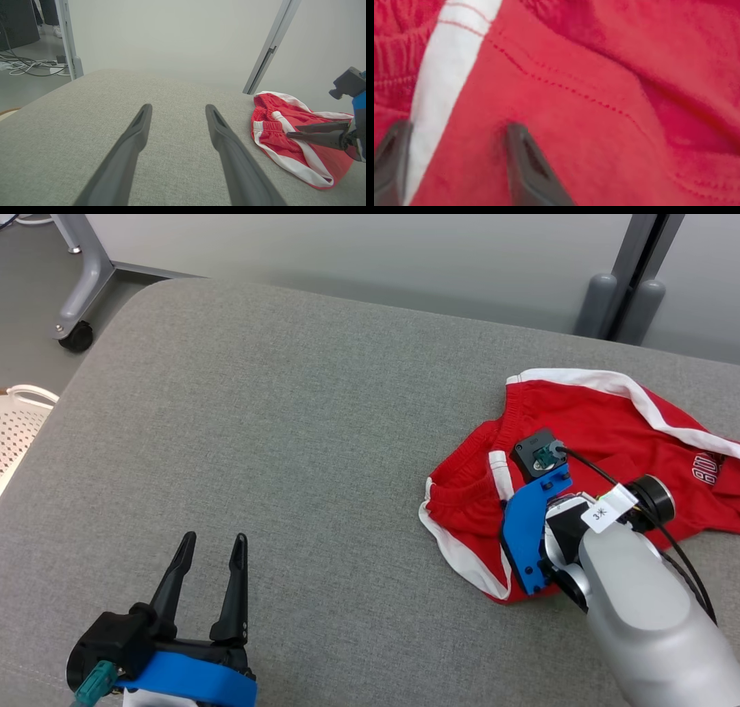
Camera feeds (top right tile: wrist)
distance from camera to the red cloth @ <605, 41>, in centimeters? 13.5cm.
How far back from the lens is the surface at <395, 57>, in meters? 0.097m.
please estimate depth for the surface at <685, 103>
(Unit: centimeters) 14.4cm.
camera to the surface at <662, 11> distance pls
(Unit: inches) 6.1in.
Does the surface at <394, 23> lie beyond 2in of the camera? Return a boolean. True
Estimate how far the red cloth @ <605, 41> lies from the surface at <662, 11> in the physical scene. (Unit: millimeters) 35mm.
